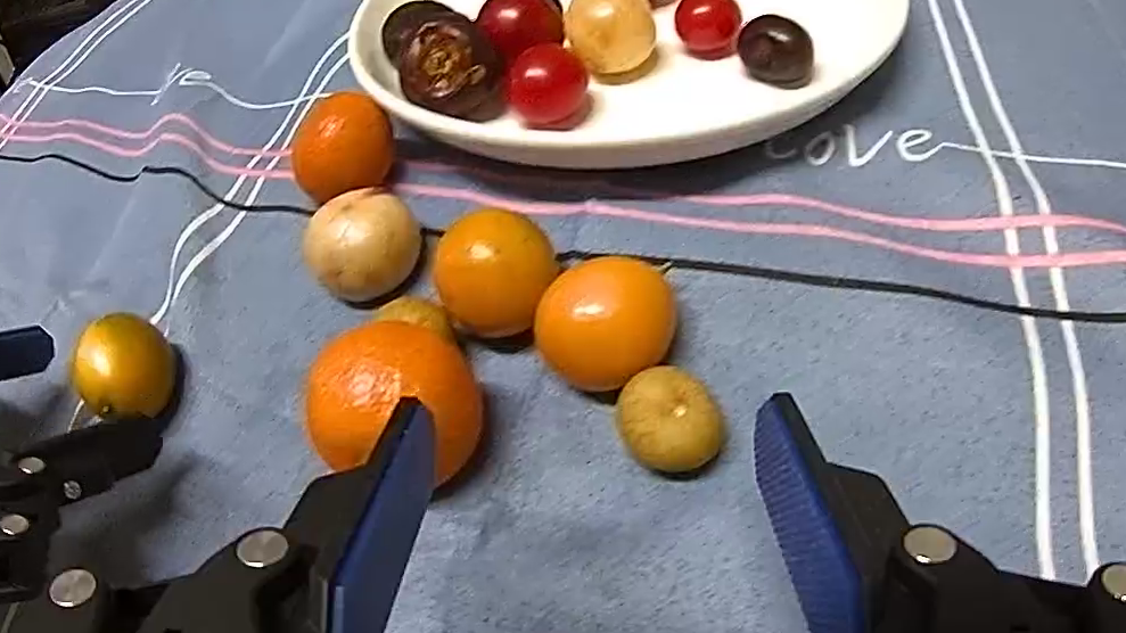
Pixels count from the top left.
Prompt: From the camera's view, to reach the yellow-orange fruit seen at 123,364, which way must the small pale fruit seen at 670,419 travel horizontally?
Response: Left

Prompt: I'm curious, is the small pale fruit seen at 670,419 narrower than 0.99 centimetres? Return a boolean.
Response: False

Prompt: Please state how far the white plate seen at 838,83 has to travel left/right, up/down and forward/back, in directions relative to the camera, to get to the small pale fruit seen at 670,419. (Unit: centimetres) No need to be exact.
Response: 6 centimetres left, then 9 centimetres down, then 6 centimetres back

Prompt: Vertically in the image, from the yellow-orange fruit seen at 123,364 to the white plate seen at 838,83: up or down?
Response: Up

